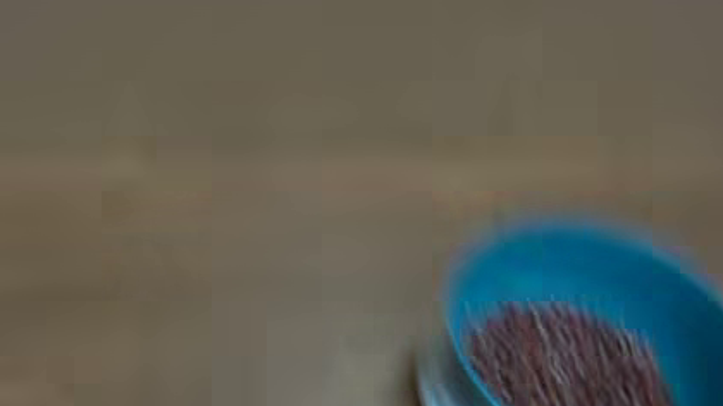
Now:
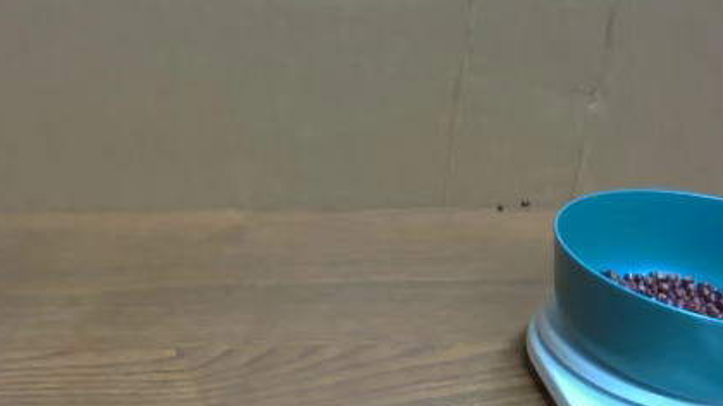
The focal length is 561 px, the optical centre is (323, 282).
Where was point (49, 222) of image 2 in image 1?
out of view
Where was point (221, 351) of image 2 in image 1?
[108, 386]
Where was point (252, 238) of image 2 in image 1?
[147, 205]
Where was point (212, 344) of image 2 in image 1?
[99, 376]
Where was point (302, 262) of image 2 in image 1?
[201, 245]
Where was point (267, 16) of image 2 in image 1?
out of view
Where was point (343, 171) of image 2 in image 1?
[251, 113]
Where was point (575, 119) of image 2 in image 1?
[515, 61]
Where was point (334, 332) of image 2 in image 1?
[229, 356]
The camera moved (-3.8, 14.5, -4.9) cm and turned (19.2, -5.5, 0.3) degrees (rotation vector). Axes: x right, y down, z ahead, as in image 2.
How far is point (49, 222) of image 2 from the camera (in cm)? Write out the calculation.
Same point in image 1: out of view, so can't triangulate
Depth ~ 58.4 cm
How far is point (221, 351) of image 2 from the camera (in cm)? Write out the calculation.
Same point in image 1: (108, 386)
Lens distortion: small
Without the rotation = (108, 386) rotated by (-19.2, 5.5, -0.3) degrees = (146, 596)
Parallax in y = 596 - 351 = 245 px
Pixels from centre = 596 - 282 = 314 px
Depth = (focal length * move down - pixels from centre * move ahead) / parallax = (561 * 14.5 - 314 * (-4.9)) / 245 = (8134.5 - (-1538.6)) / 245 = 9673.1 / 245 = 39.5 cm
